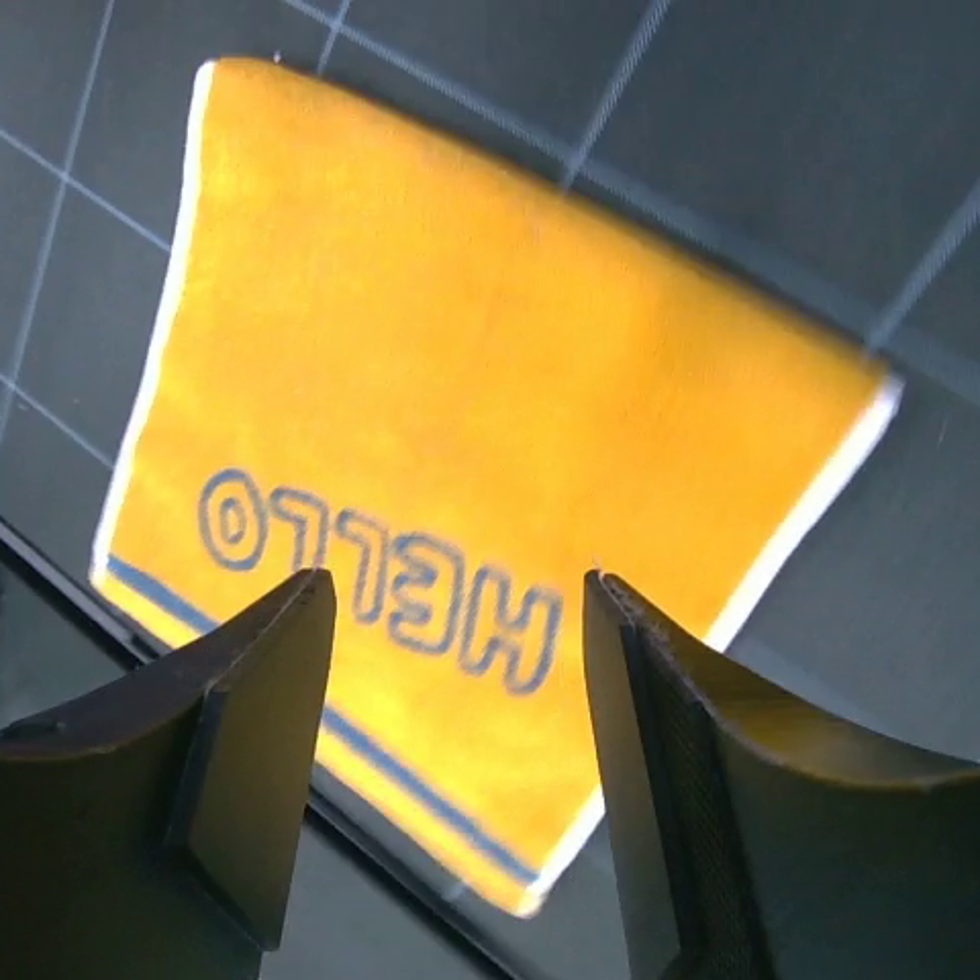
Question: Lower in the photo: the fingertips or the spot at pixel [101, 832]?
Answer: the spot at pixel [101, 832]

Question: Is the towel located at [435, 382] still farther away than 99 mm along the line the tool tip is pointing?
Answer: yes

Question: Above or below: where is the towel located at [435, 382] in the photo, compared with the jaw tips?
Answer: above

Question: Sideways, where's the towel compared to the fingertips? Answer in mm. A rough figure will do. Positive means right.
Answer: -10

